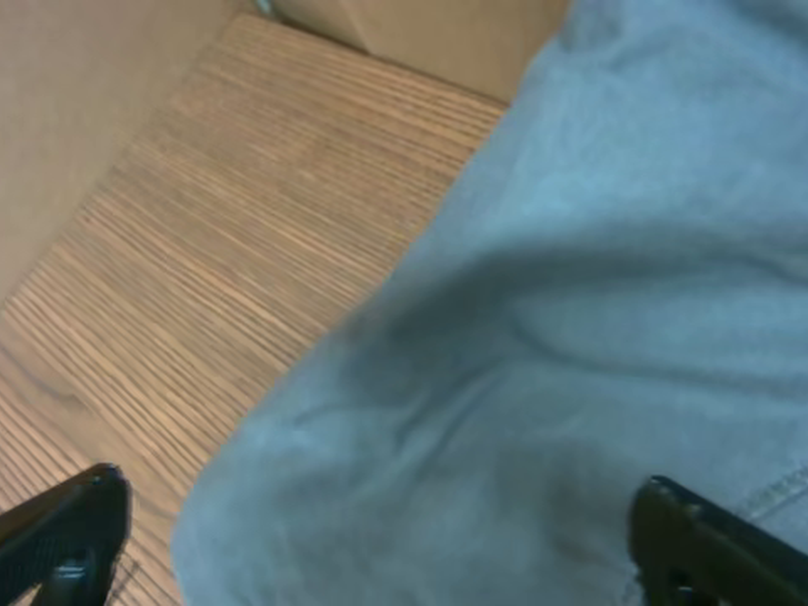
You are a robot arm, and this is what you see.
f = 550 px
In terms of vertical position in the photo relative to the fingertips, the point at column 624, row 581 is further down.
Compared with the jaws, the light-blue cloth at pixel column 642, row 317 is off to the right.
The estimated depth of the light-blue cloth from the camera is 17 cm.
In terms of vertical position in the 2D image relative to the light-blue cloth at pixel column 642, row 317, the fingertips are further down.
